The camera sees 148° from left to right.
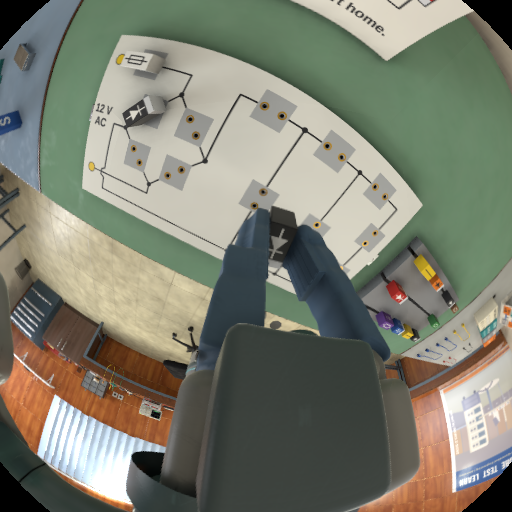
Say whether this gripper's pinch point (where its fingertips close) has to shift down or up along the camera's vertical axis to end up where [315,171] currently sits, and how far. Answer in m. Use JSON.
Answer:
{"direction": "up", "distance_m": 0.065}

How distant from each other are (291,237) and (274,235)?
11mm

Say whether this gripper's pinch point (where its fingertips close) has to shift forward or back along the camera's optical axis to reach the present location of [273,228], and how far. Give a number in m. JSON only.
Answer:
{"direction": "back", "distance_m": 0.025}

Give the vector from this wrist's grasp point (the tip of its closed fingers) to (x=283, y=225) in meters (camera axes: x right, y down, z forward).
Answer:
(0.010, 0.001, -0.027)

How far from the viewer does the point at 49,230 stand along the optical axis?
1.27 meters

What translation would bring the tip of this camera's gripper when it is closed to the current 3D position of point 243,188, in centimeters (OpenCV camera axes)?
(-2.0, -5.1, 5.2)

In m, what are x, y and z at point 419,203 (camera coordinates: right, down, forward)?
(0.207, -0.066, 0.184)

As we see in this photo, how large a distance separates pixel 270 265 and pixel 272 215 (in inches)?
1.44

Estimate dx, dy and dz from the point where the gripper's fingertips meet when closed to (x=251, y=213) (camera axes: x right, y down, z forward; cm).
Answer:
(-1.2, -2.7, 6.9)

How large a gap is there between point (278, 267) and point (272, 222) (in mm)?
37

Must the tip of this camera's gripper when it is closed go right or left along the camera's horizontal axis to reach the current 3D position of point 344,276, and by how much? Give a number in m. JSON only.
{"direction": "right", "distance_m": 0.043}

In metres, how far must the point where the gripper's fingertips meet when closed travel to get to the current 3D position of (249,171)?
0.08

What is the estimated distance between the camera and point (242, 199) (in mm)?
209

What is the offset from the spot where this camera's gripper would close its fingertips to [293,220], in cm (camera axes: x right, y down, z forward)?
(1.9, -0.3, -1.8)

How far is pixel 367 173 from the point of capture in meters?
0.18

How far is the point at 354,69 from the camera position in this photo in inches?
4.76

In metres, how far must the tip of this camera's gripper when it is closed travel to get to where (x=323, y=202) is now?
0.09

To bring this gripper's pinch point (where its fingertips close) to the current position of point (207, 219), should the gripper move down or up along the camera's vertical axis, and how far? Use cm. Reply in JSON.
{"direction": "up", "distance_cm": 2.3}

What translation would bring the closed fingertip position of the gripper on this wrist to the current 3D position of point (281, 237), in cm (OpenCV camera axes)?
(1.0, 0.9, -2.2)

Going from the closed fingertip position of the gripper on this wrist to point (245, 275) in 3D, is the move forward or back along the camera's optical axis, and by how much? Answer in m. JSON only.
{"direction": "back", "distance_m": 0.068}
